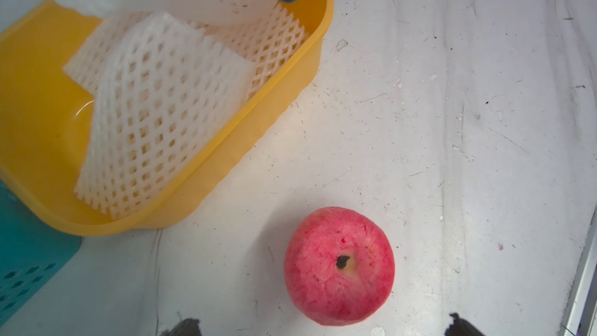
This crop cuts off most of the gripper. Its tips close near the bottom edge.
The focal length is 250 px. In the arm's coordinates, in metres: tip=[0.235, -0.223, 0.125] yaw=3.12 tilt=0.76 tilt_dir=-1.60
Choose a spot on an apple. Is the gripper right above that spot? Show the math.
Apple: at (340, 268)
Where the gripper would land: (327, 315)
Error right in the picture ≈ 0.008 m
Error up in the picture ≈ 0.023 m
Picture right, in the arm's axes = (cos(yaw), sin(yaw)) = (cos(3.12), sin(3.12)) = (-1.000, 0.022)
Picture up, in the arm's axes = (-sin(yaw), cos(yaw)) = (-0.022, -1.000)
Move = error right * picture right + error up * picture up = 0.008 * (-1.000, 0.022) + 0.023 * (-0.022, -1.000) = (-0.009, -0.023) m
Target = tip + move = (0.235, -0.223) + (-0.009, -0.023) = (0.226, -0.246) m
Length of the move = sqrt((-0.009)^2 + (-0.023)^2) = 0.025 m
Lined up (within 0.02 m)? 0.025 >= 0.02, so no
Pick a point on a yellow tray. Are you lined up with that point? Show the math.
Yellow tray: at (33, 106)
Where the gripper would land: (327, 315)
Error right in the picture ≈ -0.224 m
Error up in the picture ≈ 0.134 m
Picture right, in the arm's axes = (cos(yaw), sin(yaw)) = (cos(3.12), sin(3.12)) = (-1.000, 0.022)
Picture up, in the arm's axes = (-sin(yaw), cos(yaw)) = (-0.022, -1.000)
Move = error right * picture right + error up * picture up = -0.224 * (-1.000, 0.022) + 0.134 * (-0.022, -1.000) = (0.221, -0.139) m
Target = tip + move = (0.235, -0.223) + (0.221, -0.139) = (0.456, -0.362) m
Length of the move = sqrt(0.221^2 + (-0.139)^2) = 0.261 m
Lined up (within 0.02 m)? 0.261 >= 0.02, so no
